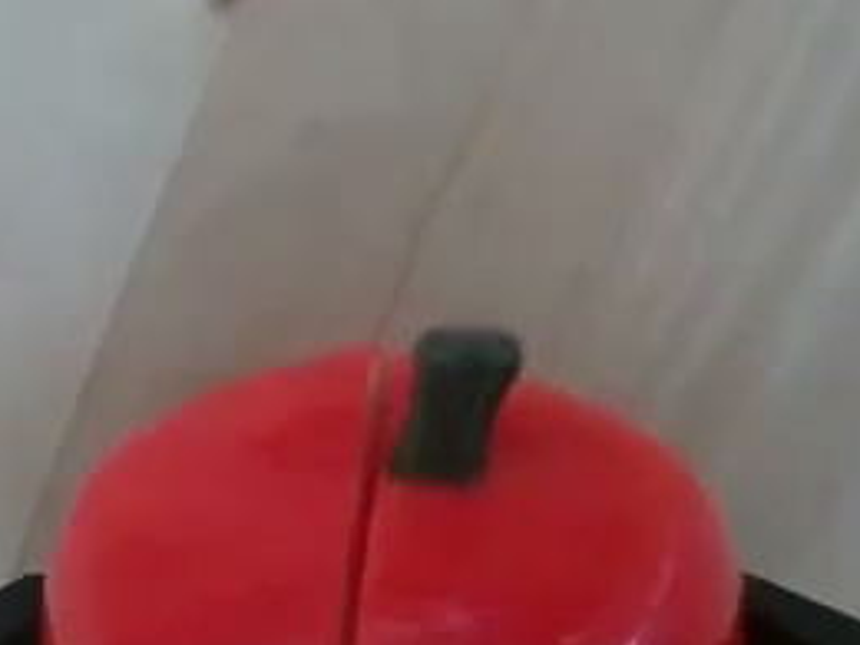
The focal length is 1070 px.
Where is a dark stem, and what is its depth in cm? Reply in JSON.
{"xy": [461, 405], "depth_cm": 8.2}
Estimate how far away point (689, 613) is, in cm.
8.2
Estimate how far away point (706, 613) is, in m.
0.084
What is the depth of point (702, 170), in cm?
11.3
